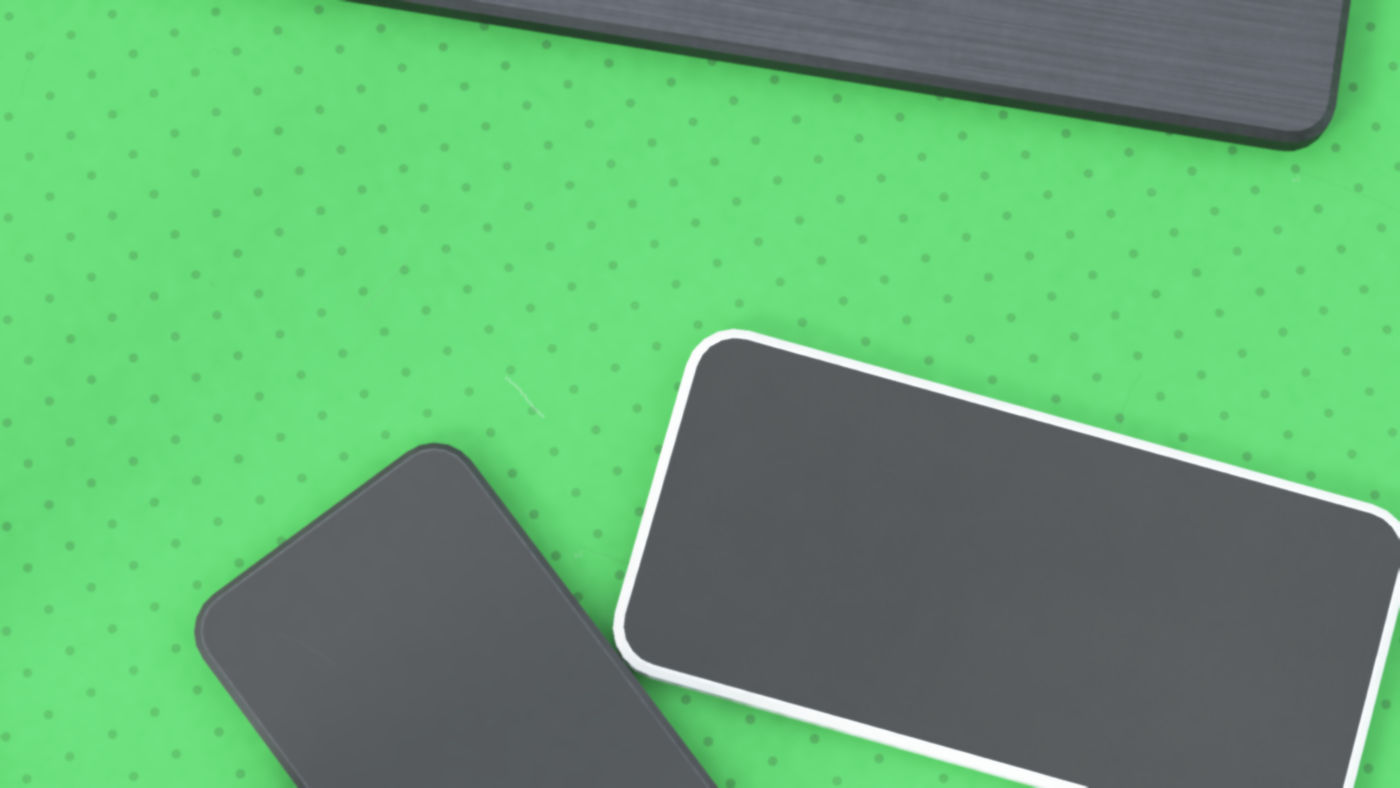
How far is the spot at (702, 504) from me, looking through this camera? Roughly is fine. 903 mm
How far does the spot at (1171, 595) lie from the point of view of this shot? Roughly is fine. 900 mm
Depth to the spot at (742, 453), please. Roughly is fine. 905 mm
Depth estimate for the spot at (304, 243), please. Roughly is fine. 921 mm
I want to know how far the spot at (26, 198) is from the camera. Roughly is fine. 922 mm
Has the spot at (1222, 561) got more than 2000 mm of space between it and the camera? no
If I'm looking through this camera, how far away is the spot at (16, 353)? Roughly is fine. 916 mm
